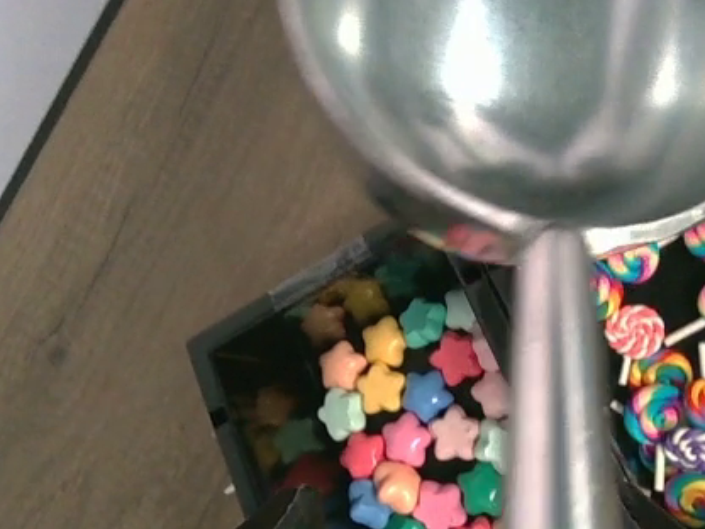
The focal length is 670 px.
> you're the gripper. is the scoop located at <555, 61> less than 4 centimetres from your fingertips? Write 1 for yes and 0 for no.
0
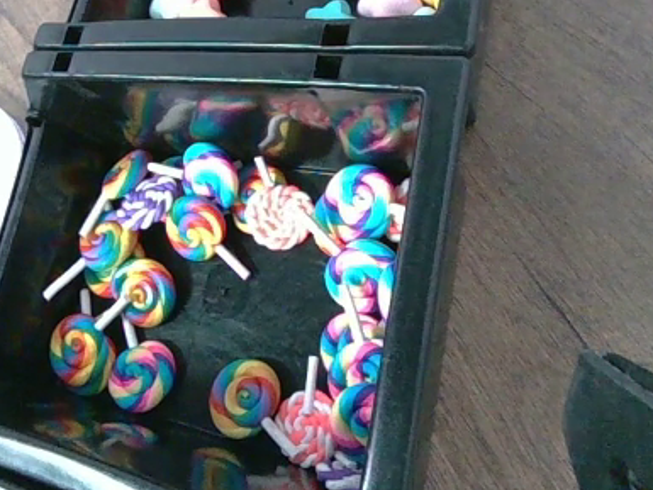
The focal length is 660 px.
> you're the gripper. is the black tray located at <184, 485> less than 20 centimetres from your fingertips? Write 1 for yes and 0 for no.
1
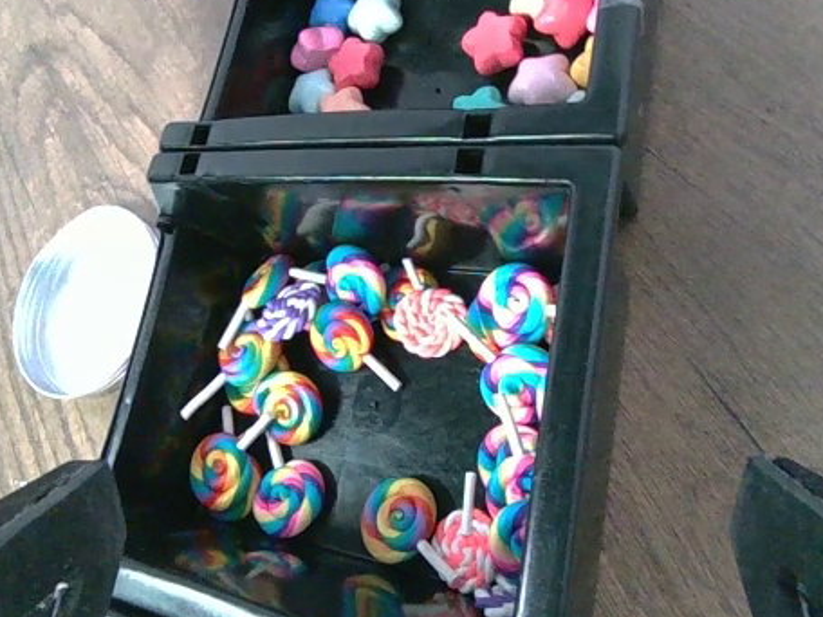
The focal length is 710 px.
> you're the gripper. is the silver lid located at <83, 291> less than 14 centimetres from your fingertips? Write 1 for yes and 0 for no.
0
